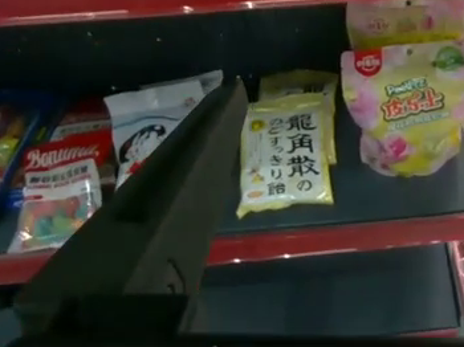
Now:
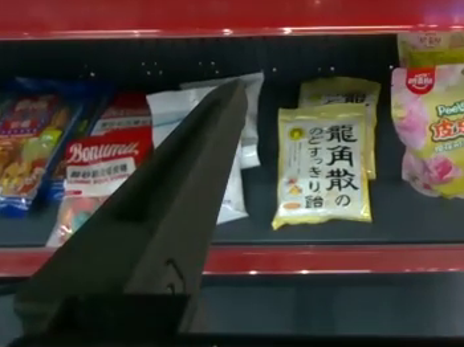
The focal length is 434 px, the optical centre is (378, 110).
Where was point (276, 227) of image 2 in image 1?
[241, 215]
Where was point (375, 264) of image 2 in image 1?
[341, 244]
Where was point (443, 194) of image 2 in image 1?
[401, 172]
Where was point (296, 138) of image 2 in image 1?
[256, 129]
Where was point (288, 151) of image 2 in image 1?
[249, 142]
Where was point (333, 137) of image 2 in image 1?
[292, 126]
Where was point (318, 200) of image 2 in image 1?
[281, 187]
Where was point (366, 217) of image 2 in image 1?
[328, 200]
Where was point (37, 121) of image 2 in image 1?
out of view
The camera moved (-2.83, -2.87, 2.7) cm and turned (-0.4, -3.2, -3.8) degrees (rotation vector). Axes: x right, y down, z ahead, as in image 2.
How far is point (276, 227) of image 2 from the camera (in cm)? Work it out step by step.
Match in image 1: (241, 215)
Lens distortion: small
Corrected for the turn = (241, 215) rotated by (0.4, 3.2, 3.8) degrees = (261, 202)
Shift in y = 202 - 227 = -25 px
Pixels from centre = 202 - 110 = 92 px
Depth = (focal length · move down - pixels from centre · move ahead) / shift = (434 · (-2.87) - 92 · 2.7) / (-25) = (-1245.58 - 248.4) / (-25) = -1493.98 / (-25) = 59.8 cm
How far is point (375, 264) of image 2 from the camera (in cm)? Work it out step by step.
Match in image 1: (341, 244)
Lens distortion: small
Corrected for the turn = (341, 244) rotated by (0.4, 3.2, 3.8) degrees = (357, 238)
Shift in y = 238 - 264 = -26 px
Pixels from centre = 238 - 110 = 128 px
Depth = (focal length · move down - pixels from centre · move ahead) / shift = (434 · (-2.87) - 128 · 2.7) / (-26) = (-1245.58 - 345.6) / (-26) = -1591.18 / (-26) = 61.2 cm
